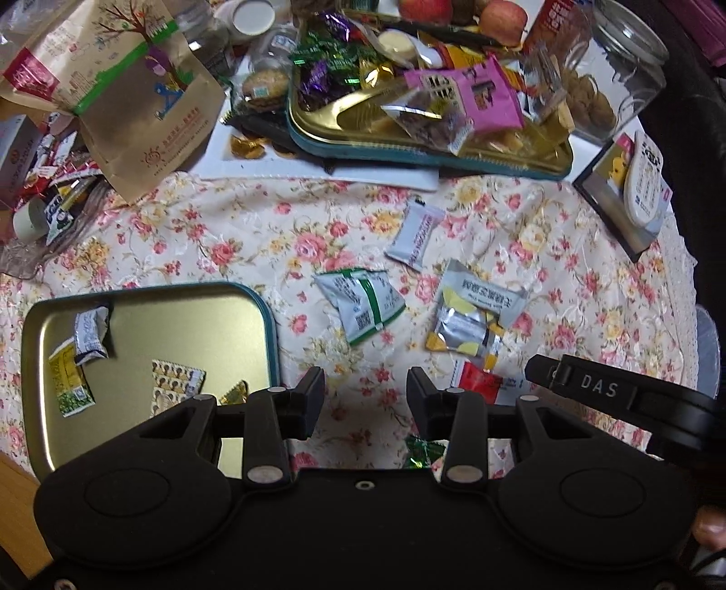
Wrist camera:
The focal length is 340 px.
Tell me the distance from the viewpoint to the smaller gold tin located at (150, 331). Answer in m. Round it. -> 0.26 m
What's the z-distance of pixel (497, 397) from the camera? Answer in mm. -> 255 mm
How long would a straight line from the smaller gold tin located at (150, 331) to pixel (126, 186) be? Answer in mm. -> 146 mm
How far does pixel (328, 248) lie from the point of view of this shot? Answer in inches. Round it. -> 11 in
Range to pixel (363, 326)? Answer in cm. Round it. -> 25 cm
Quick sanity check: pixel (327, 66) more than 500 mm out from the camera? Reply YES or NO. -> NO
